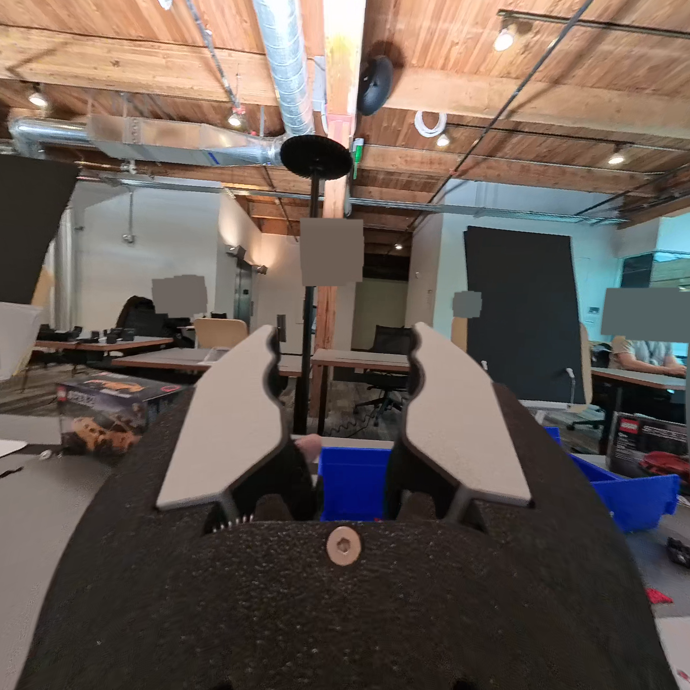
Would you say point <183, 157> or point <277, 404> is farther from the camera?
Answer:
Point <183, 157>
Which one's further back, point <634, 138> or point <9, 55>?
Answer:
Point <634, 138>
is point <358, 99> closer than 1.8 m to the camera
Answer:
No
